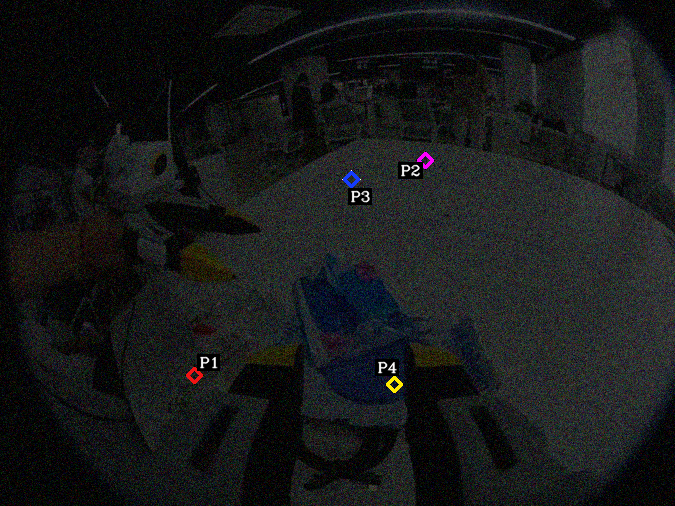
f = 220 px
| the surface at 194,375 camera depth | 7.7in |
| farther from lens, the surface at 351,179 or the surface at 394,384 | the surface at 351,179 |
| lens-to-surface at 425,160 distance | 25.8in |
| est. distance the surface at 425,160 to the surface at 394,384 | 26.3in |
